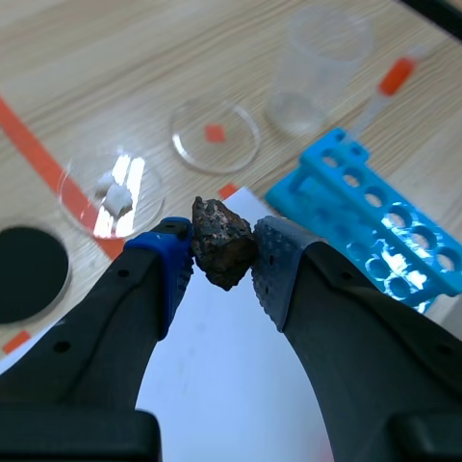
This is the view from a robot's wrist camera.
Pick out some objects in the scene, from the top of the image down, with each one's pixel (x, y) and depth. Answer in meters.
clear plastic cup: [323, 46], 0.367 m
clear petri dish: [214, 137], 0.380 m
white stone: [106, 181], 0.328 m
clear petri dish: [77, 196], 0.332 m
white stone: [118, 200], 0.323 m

